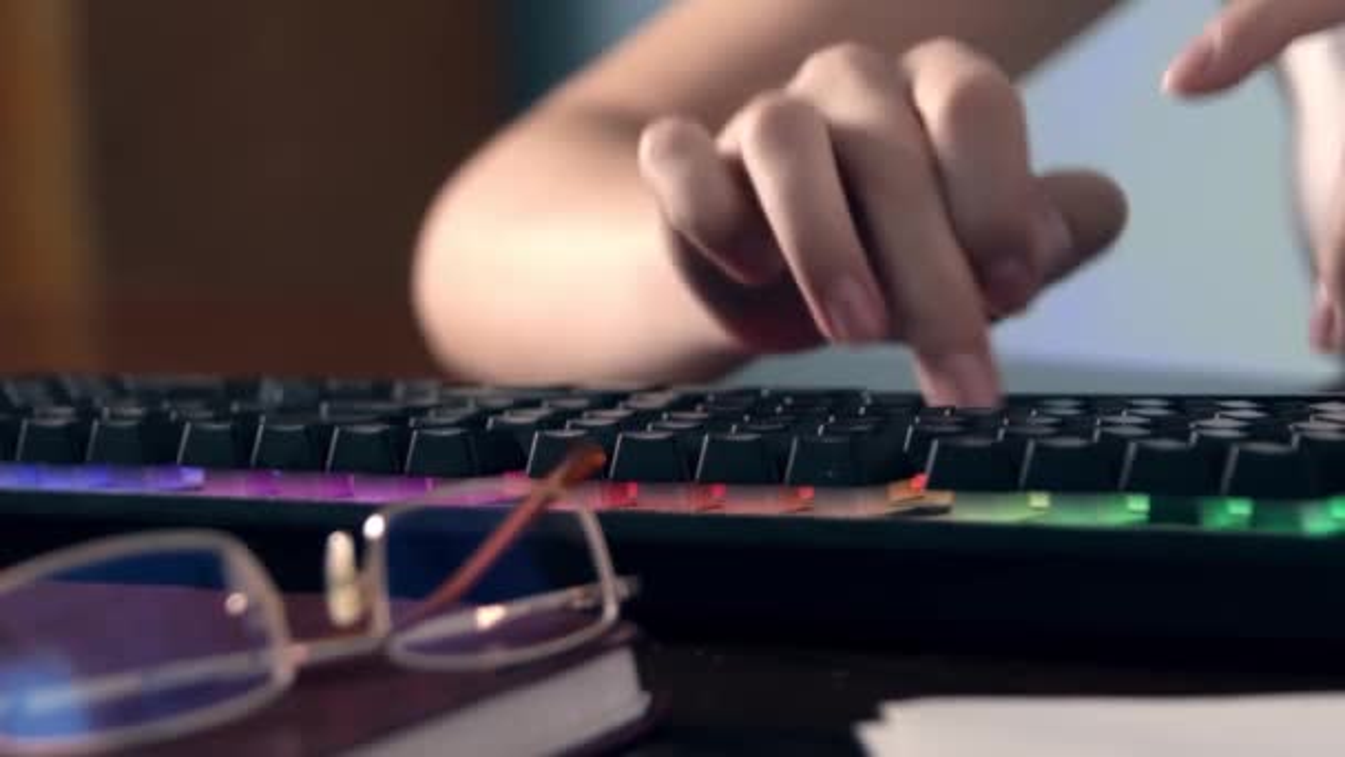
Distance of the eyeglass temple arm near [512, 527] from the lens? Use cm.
44.4 cm
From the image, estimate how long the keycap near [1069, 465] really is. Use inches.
0.7 in
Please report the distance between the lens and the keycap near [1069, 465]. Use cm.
46.1 cm
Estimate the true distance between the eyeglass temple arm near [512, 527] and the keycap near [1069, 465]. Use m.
0.104 m
